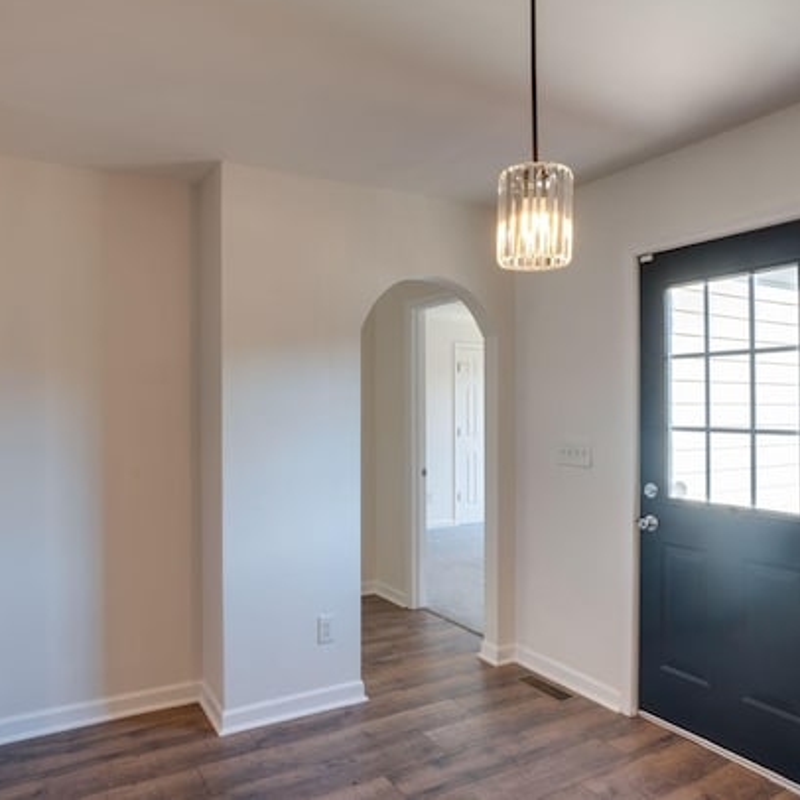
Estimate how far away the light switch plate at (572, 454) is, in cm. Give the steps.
Edge pixels: (555, 455), (592, 457)
Actual size ≈ 18.3 cm
Size in the image = √((592 − 555)² + (457 − 455)²) = 37 px
Focal length ≈ 670 px
Depth = focal length × actual size / size in the image = 670 × 18.3 / 37 = 331.4 cm
